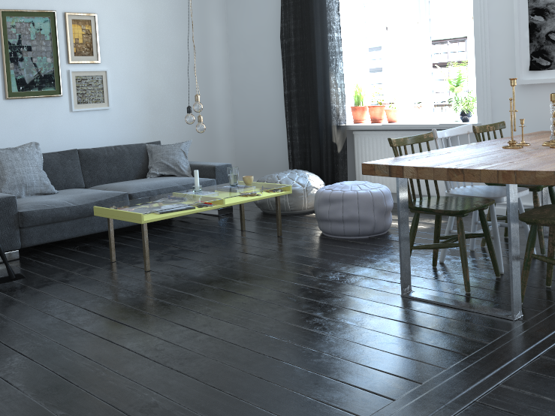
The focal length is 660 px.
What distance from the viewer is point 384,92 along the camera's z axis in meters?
6.64

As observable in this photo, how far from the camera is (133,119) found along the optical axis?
681 centimetres

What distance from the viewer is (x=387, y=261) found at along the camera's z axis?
434 centimetres

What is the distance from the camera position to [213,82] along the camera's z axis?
24.7ft

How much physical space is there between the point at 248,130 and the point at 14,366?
506cm

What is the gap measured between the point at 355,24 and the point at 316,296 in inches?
159

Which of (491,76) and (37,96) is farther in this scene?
(37,96)

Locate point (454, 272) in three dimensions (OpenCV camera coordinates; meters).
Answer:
(1.04, 0.37, 4.02)

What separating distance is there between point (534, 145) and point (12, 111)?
4392mm

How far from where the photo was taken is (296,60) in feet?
22.1

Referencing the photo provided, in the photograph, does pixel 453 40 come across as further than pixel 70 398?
Yes

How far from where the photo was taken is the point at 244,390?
102 inches

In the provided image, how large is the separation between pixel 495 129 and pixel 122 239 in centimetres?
301

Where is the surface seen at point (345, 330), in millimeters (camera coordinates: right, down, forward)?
(312, 561, 3154)

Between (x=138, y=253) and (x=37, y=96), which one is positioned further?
(x=37, y=96)

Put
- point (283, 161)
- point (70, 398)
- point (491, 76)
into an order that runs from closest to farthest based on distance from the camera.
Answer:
1. point (70, 398)
2. point (491, 76)
3. point (283, 161)

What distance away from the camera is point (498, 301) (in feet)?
11.4

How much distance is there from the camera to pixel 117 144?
670 cm

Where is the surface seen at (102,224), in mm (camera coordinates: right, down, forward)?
(-1425, 137, 5355)

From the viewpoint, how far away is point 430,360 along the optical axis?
279 cm

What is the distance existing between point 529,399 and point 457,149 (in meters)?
1.91

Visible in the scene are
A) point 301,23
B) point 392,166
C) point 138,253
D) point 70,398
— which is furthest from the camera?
point 301,23

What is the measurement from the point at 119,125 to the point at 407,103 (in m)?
2.94
